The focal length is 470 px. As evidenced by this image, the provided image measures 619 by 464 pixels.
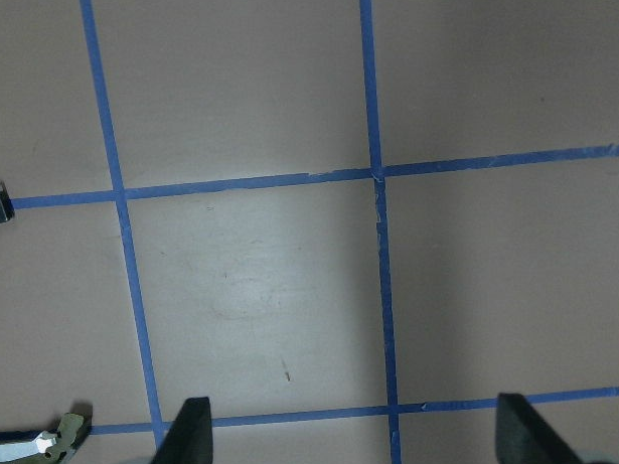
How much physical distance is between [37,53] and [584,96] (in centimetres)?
48.2

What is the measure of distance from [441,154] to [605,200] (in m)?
0.159

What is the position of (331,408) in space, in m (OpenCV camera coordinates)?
(0.022, 0.178, 0.470)

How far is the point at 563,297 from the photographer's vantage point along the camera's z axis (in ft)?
1.453

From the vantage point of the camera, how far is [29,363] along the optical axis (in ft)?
1.531

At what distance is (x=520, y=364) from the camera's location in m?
0.457

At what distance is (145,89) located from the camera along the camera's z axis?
0.414 m

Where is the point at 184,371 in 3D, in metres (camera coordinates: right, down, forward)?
(-0.124, 0.140, 0.466)

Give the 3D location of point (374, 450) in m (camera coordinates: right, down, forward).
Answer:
(0.067, 0.225, 0.477)

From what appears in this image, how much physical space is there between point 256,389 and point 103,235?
21.1cm

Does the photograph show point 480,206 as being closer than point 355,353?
Yes

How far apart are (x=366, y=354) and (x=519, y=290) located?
160mm

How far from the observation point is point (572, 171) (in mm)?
420

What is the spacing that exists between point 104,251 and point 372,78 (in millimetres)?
295

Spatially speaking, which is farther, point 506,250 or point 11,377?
point 11,377

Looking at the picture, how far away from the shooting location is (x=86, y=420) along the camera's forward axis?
0.468 metres

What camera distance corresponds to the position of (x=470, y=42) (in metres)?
0.401

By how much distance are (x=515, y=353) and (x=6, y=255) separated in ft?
1.644

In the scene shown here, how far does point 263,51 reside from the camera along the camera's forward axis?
40.6 cm

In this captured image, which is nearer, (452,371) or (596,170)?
(596,170)

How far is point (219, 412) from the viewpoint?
473 millimetres
